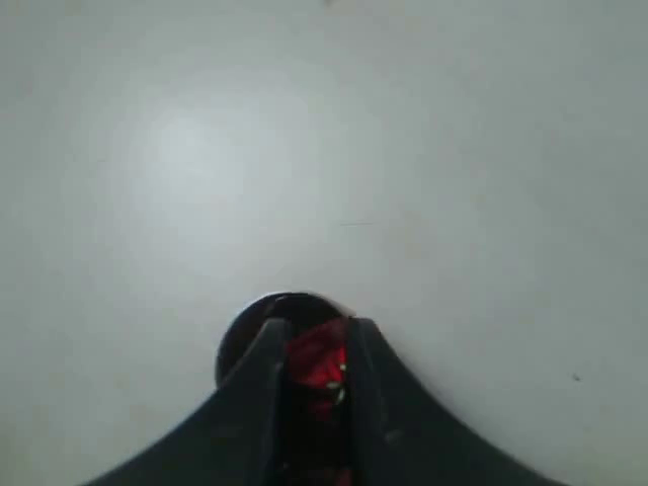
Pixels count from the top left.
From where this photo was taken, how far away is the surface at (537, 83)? 12.5 inches
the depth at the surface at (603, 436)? 9.7 inches
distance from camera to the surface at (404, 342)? 11.0 inches
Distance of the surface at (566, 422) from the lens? 9.9 inches
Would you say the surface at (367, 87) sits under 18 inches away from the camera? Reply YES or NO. YES
